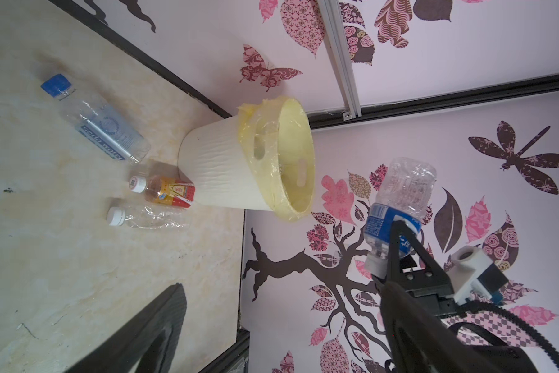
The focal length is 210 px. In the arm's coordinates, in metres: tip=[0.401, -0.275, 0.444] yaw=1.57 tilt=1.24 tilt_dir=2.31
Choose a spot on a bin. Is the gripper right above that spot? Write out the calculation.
Bin: pixel (215, 161)
Spot straight below the gripper: left of the picture
Offset right in the picture ≈ 0.259 m
Offset up in the picture ≈ 0.167 m
Picture right, in the arm's axes = (cos(yaw), sin(yaw)) = (cos(1.57), sin(1.57)) = (0.001, 1.000)
Picture up, in the arm's axes = (-sin(yaw), cos(yaw)) = (-1.000, 0.001)
Move = offset right · picture right + offset up · picture up = 0.259 · (0.001, 1.000) + 0.167 · (-1.000, 0.001) = (-0.167, 0.259) m
Goal = tip + move = (0.401, -0.275) + (-0.167, 0.259) = (0.234, -0.016) m
Length of the move = √((-0.167)² + 0.259²) = 0.308 m
Lined up (within 0.02 m)? 0.308 ≥ 0.02, so no
